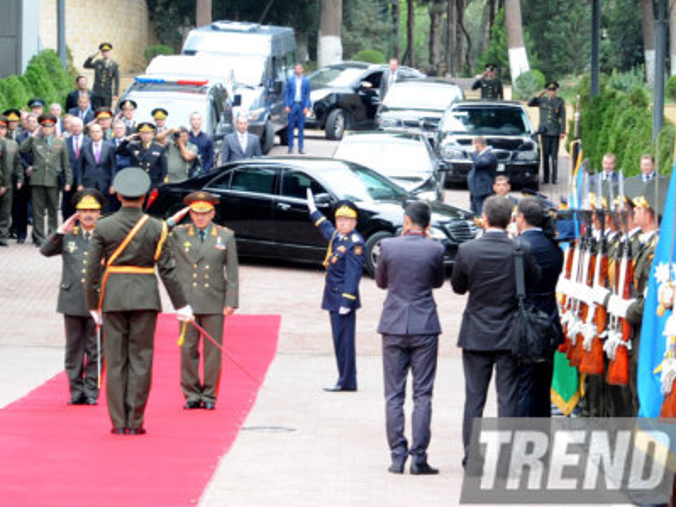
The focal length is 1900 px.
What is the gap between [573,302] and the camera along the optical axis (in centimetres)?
1379

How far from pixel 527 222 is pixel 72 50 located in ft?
168

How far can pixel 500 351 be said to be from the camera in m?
12.7

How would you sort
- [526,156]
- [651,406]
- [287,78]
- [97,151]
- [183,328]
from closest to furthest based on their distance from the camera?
[651,406], [183,328], [97,151], [526,156], [287,78]

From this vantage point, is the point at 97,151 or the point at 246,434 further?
the point at 97,151

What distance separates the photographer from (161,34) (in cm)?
7069

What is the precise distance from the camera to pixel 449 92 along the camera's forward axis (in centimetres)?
4265

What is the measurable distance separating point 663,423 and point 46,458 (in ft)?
15.7

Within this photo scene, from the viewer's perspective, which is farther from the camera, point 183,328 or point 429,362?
point 183,328

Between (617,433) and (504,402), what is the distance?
4.00 feet

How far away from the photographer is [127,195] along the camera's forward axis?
14840 millimetres

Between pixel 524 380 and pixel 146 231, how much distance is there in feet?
11.9

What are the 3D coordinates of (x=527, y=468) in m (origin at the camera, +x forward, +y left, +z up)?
(13.20, -1.32, -1.50)

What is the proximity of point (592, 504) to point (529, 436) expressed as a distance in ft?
4.30

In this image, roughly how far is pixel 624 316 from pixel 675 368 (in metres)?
2.14

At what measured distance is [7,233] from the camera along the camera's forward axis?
28.6 m

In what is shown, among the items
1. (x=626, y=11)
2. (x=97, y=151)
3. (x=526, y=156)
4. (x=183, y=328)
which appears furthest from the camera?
(x=626, y=11)

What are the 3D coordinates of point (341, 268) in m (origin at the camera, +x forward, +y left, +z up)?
(17.38, -0.03, -0.14)

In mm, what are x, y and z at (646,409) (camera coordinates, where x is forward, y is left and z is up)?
(10978, -1788, -904)

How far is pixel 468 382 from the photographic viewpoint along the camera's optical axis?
12.9 m

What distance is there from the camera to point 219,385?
17694 millimetres

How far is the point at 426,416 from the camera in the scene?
43.2ft

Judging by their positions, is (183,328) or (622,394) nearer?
(622,394)
